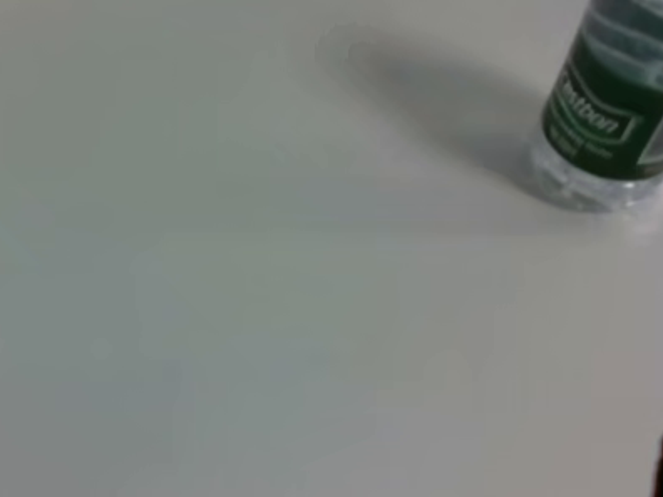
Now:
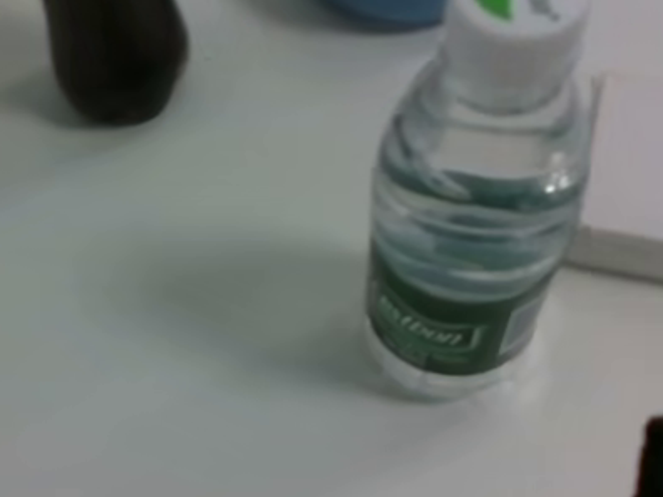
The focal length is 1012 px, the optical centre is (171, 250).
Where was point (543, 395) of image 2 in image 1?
[653, 234]
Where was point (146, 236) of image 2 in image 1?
[379, 33]
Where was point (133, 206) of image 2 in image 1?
[376, 10]
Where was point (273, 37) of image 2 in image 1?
out of view
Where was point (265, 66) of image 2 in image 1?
out of view
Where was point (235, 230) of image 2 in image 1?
[451, 52]
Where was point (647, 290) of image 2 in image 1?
out of view
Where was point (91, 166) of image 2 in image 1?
out of view
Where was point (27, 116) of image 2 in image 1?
out of view
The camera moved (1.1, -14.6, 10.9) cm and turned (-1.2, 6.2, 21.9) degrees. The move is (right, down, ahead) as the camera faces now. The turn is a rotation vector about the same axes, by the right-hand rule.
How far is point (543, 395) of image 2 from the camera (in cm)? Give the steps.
In image 1: (653, 234)
Lens distortion: small
Without the rotation = (653, 234) rotated by (1.2, -6.2, -21.9) degrees = (486, 63)
Disparity in y = 63 - 395 = -332 px
Pixels from centre = 63 - 250 = -187 px
Depth = (focal length * move down - pixels from centre * move ahead) / disparity = (1012 * (-14.6) - (-187) * 10.9) / (-332) = (-14775.2 - (-2038.3)) / (-332) = -12736.9 / (-332) = 38.4 cm
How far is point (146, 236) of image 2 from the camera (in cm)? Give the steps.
In image 1: (379, 33)
Lens distortion: small
Without the rotation = (379, 33) rotated by (1.2, -6.2, -21.9) degrees = (172, -27)
Disparity in y = -27 - 236 = -263 px
Pixels from centre = -27 - 250 = -277 px
Depth = (focal length * move down - pixels from centre * move ahead) / disparity = (1012 * (-14.6) - (-277) * 10.9) / (-263) = (-14775.2 - (-3019.3)) / (-263) = -11755.9 / (-263) = 44.7 cm
